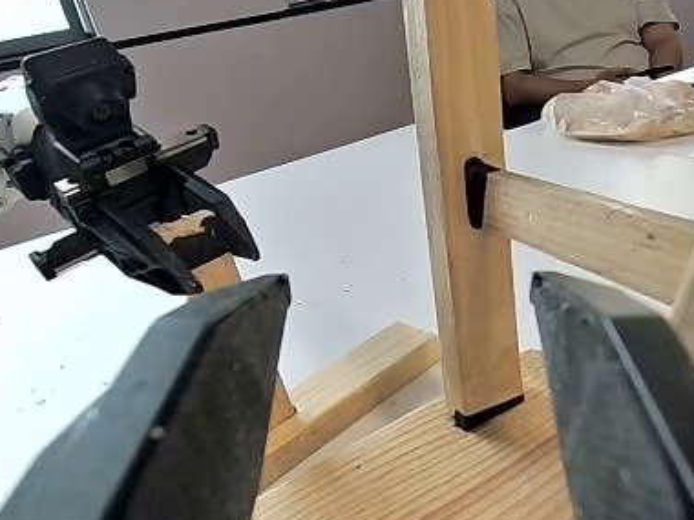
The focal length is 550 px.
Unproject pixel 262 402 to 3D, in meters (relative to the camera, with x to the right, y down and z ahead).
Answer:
(-0.013, 0.023, 0.092)

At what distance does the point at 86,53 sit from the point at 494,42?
18.5cm

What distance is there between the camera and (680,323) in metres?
0.132

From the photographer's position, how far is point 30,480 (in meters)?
0.063

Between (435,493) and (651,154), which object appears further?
(651,154)

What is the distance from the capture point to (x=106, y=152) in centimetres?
29.0

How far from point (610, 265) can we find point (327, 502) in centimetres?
15.3

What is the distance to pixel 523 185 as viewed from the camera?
19.8 centimetres

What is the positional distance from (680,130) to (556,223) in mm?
522

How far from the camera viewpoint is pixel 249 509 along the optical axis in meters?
0.087

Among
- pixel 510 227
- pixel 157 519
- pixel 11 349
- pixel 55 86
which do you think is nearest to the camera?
pixel 157 519

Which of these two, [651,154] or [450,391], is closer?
[450,391]

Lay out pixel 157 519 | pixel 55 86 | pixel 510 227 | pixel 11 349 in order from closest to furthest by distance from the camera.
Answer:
pixel 157 519 → pixel 510 227 → pixel 55 86 → pixel 11 349

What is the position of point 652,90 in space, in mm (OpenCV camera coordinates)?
(362, -202, 613)

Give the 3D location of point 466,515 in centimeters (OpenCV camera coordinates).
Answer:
(4.6, 9.9, 21.1)

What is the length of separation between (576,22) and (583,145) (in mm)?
854

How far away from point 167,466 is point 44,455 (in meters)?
0.013

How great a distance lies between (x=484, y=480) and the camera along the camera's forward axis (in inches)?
8.78

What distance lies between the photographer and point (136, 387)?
72 millimetres

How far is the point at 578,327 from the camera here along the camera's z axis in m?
0.075

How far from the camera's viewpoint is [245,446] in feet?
0.282

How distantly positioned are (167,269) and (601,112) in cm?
56.1

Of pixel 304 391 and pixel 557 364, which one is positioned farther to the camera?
pixel 304 391
